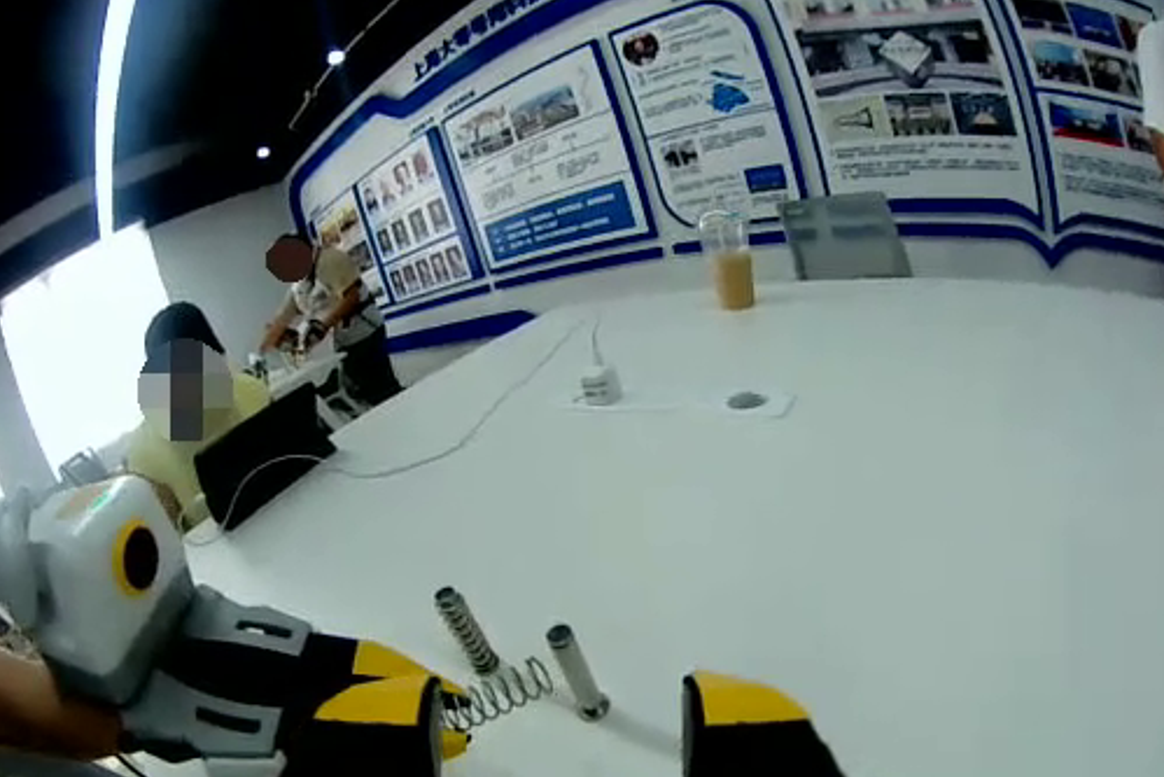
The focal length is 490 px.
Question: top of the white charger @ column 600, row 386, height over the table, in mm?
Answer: roughly 39 millimeters

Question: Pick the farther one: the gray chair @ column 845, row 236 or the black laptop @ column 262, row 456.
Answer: the gray chair

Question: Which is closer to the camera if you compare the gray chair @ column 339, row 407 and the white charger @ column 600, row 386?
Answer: the white charger

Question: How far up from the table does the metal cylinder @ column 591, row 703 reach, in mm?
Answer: roughly 56 millimeters

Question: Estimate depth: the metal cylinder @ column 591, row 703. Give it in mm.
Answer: roughly 205 millimeters

